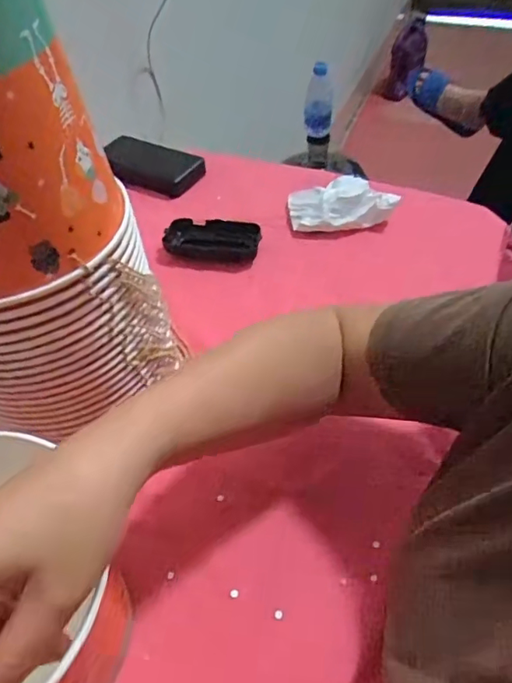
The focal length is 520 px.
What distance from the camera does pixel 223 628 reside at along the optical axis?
35.7 cm

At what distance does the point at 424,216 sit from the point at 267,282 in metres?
0.206

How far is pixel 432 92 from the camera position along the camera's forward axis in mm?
1669

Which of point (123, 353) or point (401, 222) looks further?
point (401, 222)

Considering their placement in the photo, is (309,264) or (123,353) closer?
(123,353)

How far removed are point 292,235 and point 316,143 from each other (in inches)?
36.21

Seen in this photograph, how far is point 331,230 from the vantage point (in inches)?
24.58

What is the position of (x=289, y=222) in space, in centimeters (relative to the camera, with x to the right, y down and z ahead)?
(4.1, -14.5, 64.1)

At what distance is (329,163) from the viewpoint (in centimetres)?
156.5

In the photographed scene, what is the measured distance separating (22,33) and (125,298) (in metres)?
0.159

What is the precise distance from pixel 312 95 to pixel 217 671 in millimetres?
1242

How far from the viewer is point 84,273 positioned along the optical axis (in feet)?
0.999

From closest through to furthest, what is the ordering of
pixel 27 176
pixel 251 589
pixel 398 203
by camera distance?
pixel 27 176, pixel 251 589, pixel 398 203

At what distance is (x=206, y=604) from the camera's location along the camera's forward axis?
0.365 metres

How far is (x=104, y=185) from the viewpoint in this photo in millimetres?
315

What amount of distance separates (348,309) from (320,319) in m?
0.024

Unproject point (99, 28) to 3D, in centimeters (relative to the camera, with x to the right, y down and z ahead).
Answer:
(-11.8, -23.8, 39.7)

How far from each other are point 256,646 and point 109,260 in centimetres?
27.2

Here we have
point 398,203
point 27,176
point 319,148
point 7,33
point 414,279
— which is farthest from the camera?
point 319,148

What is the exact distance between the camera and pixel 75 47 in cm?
43.2

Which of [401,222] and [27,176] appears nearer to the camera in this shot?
[27,176]

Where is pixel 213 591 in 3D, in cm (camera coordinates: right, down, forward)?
(-3.0, 17.7, 37.0)

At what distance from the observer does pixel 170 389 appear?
11.16 inches
